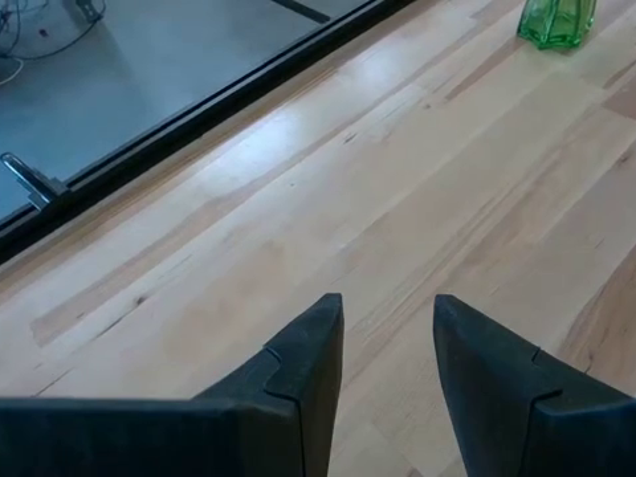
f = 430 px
(1) Tell me how far into the scene pixel (x=175, y=135) sits, measured from the camera.
Solution: 39.4 centimetres
(2) Please report the distance between the lens and pixel (x=35, y=109).
Solution: 224.4 centimetres
(3) Report the point-to-point distance between pixel (x=571, y=266) and pixel (x=175, y=135).
Solution: 33.5 centimetres
(4) Which is further into the scene, pixel (x=582, y=212) or pixel (x=157, y=94)?
Solution: pixel (x=157, y=94)
(5) Which is farther out, pixel (x=110, y=383) or pixel (x=198, y=78)?
Solution: pixel (x=198, y=78)
(6) Pixel (x=571, y=266) is how far from the camera?
Solution: 25.6 centimetres
(7) How far from pixel (x=157, y=94) is pixel (x=582, y=212)?
Solution: 217.7 centimetres
